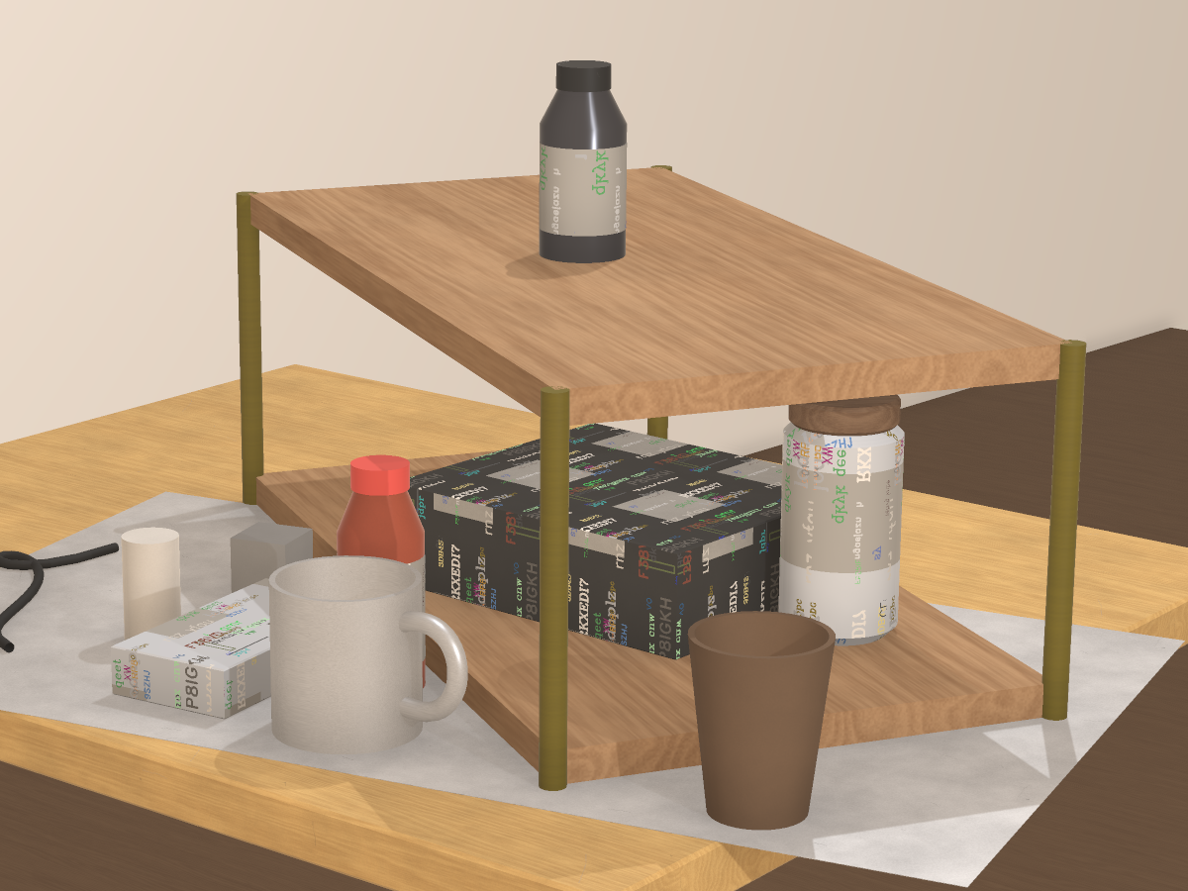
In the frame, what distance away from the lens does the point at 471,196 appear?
1893 millimetres

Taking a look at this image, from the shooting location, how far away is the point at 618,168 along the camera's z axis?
1705 mm

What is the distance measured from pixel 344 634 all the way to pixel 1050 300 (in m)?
4.682

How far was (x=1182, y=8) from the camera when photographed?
6229mm

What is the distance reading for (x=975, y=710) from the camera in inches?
61.82

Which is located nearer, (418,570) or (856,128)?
(418,570)

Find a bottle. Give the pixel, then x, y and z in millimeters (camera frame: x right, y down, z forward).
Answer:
(582,167), at (-6, -150, 1695)

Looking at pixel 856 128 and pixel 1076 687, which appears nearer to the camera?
pixel 1076 687

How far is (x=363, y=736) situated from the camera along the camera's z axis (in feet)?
5.009

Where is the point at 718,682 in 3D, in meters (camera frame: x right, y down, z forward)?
(0.056, 0.107, 1.419)

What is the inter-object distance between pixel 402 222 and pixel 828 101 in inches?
145.04

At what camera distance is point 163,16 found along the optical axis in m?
4.296

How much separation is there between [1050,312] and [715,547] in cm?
454.2

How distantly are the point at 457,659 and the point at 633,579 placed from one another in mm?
145

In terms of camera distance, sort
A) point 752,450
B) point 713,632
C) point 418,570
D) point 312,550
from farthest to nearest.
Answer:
point 752,450 → point 312,550 → point 418,570 → point 713,632

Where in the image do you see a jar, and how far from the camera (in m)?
(842,516), 1.612 m

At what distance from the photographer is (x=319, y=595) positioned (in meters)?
1.577

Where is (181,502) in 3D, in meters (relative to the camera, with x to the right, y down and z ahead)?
(-0.255, 0.035, 1.944)

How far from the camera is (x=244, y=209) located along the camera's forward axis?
1.892 metres
